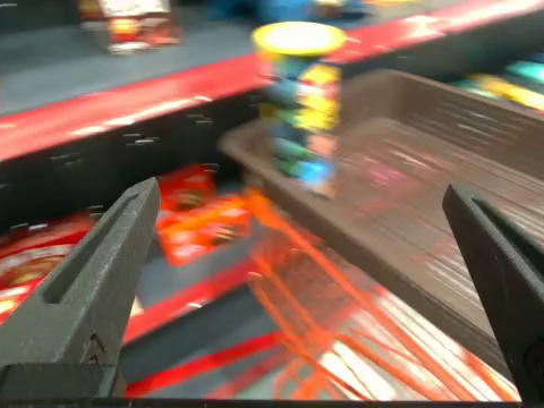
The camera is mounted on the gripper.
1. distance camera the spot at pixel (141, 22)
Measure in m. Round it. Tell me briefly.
Depth: 0.47m.
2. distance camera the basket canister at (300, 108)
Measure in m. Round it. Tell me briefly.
Depth: 0.41m.
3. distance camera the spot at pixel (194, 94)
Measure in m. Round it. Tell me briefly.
Depth: 0.44m.
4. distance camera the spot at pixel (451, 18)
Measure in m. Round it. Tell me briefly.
Depth: 0.59m.
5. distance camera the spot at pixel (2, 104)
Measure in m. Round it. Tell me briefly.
Depth: 0.38m.
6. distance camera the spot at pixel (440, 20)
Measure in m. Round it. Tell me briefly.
Depth: 0.59m.
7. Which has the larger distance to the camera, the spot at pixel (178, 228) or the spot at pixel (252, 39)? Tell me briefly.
the spot at pixel (178, 228)
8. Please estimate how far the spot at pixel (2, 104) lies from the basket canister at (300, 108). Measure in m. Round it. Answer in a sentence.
My estimate is 0.31m.
